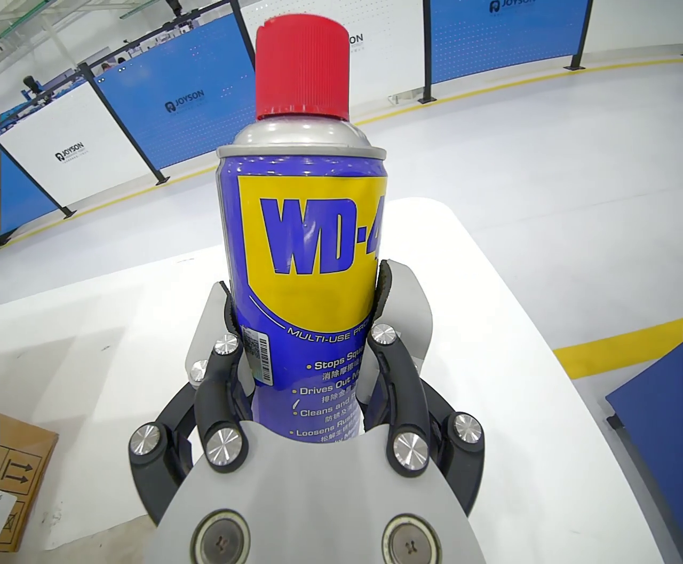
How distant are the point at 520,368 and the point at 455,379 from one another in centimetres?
4.6

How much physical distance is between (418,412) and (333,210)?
5.9cm

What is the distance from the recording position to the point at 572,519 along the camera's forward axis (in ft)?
0.379

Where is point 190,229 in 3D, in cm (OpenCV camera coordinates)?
(-95.3, -35.2, 191.0)

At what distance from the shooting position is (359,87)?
7.248 feet

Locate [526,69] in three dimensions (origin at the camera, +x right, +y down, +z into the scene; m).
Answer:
(1.893, -1.893, 2.065)

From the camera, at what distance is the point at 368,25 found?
1892 millimetres

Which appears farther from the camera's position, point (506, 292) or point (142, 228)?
point (142, 228)

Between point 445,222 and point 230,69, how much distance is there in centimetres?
264.3

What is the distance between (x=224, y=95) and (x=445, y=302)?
2776 millimetres

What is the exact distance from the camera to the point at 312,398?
0.331 feet

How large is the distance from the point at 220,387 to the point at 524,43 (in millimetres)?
3309

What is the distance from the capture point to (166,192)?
2534 millimetres

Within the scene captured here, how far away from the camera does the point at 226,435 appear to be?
0.196ft

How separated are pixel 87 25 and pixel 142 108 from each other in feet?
7.637

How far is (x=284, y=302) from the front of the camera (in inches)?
3.35

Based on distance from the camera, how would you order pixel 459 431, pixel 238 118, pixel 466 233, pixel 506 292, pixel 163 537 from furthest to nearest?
1. pixel 238 118
2. pixel 466 233
3. pixel 506 292
4. pixel 459 431
5. pixel 163 537

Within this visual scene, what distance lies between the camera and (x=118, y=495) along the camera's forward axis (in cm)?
19.2

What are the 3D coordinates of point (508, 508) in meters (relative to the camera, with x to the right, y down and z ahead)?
(0.106, 0.127, 0.128)

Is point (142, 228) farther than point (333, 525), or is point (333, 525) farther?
point (142, 228)

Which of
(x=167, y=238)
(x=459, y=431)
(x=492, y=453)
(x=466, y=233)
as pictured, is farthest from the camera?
(x=167, y=238)

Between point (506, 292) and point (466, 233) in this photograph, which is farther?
point (466, 233)

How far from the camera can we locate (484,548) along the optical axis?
0.398 ft
